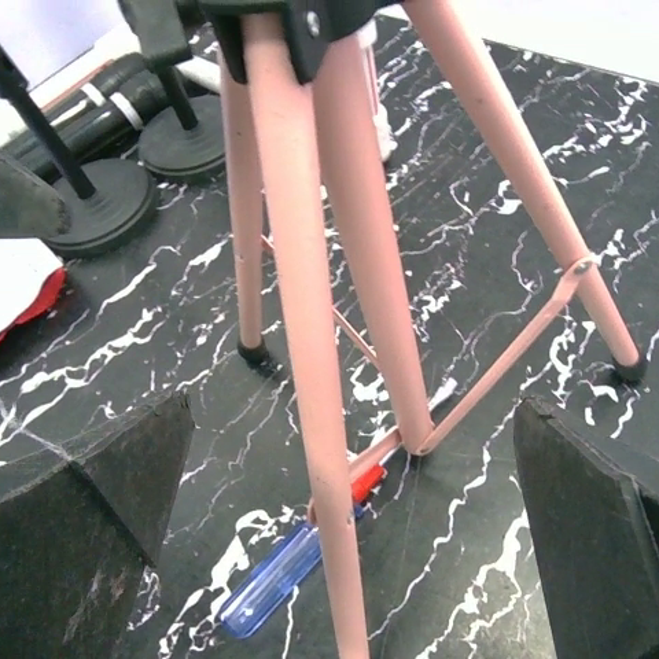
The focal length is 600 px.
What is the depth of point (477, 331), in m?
0.412
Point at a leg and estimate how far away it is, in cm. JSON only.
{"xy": [354, 177], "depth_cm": 18.8}
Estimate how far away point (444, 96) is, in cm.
56.2
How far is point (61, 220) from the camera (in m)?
0.214
